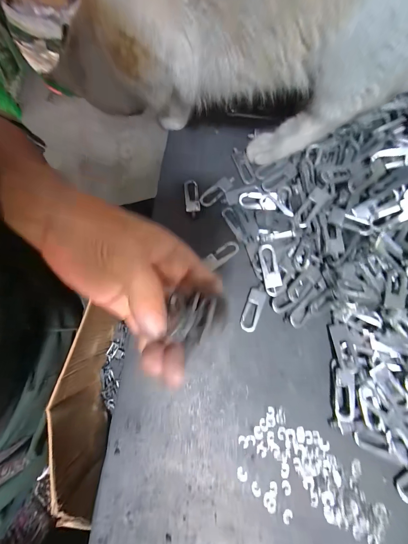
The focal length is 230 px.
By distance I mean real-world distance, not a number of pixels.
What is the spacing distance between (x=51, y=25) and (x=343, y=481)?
139.0 cm

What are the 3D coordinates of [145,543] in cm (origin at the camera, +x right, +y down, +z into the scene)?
(-4.5, 20.7, 17.7)

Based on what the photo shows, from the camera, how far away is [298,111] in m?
0.22

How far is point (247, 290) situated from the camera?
220mm

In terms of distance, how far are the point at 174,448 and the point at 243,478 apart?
5.9 centimetres

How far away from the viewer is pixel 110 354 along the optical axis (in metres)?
0.43

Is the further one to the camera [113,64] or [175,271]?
[113,64]

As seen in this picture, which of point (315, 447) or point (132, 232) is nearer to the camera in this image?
point (132, 232)

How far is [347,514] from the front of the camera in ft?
0.58

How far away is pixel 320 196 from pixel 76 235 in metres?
0.20

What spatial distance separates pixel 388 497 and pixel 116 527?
213mm

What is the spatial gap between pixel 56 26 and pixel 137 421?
1276 mm

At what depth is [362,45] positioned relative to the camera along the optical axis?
5.55 inches

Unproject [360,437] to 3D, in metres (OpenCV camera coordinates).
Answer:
(0.128, 0.135, 0.189)

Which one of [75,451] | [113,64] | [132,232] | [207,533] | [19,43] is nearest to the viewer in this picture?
[132,232]

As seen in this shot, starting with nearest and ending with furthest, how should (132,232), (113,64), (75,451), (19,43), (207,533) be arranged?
1. (132,232)
2. (207,533)
3. (113,64)
4. (75,451)
5. (19,43)

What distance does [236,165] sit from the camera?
0.814ft

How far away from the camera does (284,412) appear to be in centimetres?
19.7

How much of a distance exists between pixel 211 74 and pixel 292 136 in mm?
104

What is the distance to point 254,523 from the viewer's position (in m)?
0.18

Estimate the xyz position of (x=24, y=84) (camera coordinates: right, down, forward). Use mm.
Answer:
(-904, -940, 1166)

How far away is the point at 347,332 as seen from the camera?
0.21m

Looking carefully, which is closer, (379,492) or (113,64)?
(379,492)
